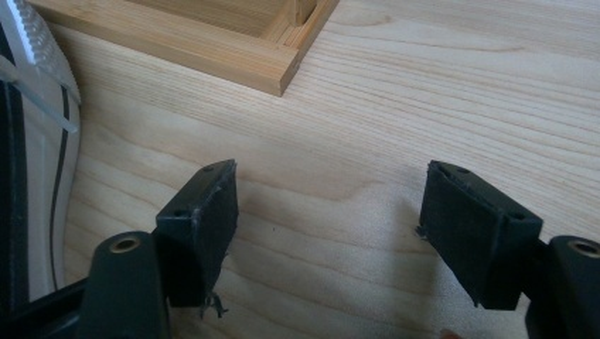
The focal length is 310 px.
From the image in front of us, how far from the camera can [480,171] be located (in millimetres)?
117

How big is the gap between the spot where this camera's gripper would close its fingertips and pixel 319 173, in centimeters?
0.7

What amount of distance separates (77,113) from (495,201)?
14.4 cm

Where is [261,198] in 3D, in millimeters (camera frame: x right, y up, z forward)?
(-14, -11, 112)

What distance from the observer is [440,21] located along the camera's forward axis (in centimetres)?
16.1

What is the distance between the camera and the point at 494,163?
0.119 meters

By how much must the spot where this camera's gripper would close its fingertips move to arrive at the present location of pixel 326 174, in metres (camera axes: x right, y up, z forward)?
(0.001, 0.004, 0.004)

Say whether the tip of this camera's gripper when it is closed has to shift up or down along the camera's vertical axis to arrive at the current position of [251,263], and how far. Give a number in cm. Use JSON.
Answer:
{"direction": "down", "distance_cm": 2.4}

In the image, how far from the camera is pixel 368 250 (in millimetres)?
103

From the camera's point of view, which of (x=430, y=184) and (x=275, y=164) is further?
(x=275, y=164)

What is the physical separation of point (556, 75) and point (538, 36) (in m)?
0.028

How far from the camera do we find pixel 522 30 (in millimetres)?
158

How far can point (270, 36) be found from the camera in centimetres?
14.1

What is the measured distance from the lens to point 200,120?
129 millimetres

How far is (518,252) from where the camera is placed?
6.3 centimetres

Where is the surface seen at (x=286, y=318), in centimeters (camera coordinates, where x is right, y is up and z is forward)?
(-0.4, -4.5, 9.3)

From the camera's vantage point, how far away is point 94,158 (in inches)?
4.74

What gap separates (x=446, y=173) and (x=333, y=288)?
49 mm

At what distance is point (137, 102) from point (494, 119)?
0.505 feet

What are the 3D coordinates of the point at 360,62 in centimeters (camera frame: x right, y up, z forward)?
(2.9, 5.0, 14.6)

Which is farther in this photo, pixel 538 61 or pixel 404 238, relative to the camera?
pixel 538 61

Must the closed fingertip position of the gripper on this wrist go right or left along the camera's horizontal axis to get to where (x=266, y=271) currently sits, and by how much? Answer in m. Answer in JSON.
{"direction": "left", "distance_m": 0.019}

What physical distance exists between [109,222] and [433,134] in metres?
0.127

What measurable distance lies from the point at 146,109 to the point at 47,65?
0.116 feet

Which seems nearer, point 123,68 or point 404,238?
point 404,238

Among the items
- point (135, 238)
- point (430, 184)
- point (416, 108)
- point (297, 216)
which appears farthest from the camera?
point (416, 108)

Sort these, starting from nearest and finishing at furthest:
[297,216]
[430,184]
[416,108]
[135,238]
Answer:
1. [135,238]
2. [430,184]
3. [297,216]
4. [416,108]
